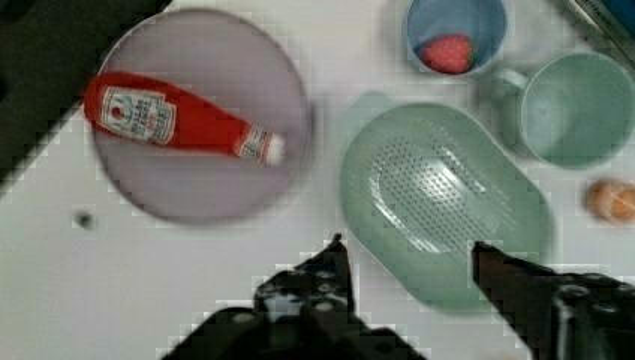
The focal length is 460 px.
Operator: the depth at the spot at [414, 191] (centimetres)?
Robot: Estimated at 53.5 centimetres.
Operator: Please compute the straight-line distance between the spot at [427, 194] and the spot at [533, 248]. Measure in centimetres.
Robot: Somewhere around 12.7 centimetres.
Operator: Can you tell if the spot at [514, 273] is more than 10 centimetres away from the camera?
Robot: Yes.
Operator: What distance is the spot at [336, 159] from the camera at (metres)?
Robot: Maybe 0.567 metres.
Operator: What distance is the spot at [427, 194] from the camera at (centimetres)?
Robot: I'd estimate 53.5 centimetres.
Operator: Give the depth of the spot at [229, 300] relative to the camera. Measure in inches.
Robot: That's 22.0 inches.
